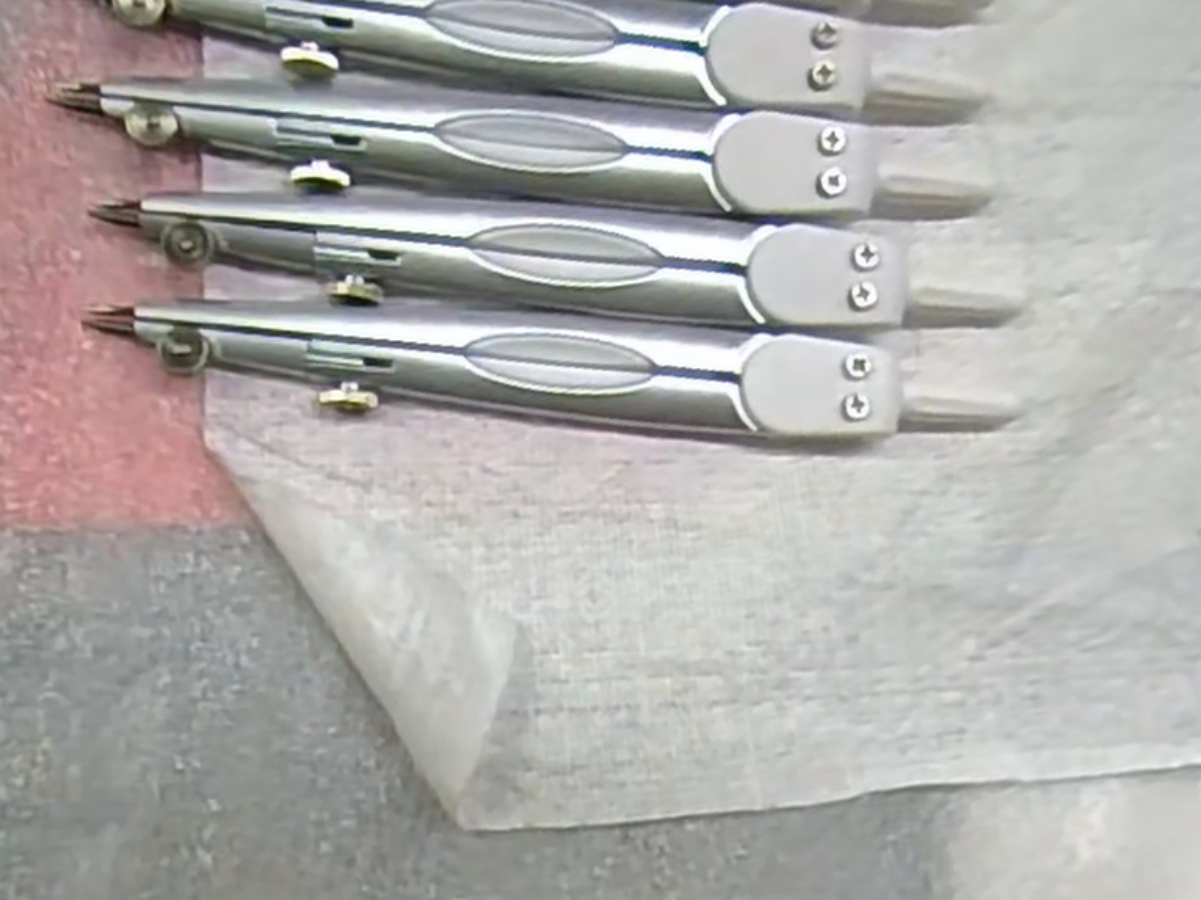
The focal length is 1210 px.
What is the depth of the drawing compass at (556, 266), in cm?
17.3
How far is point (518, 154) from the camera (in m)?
0.168
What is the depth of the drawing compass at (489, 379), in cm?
17.4
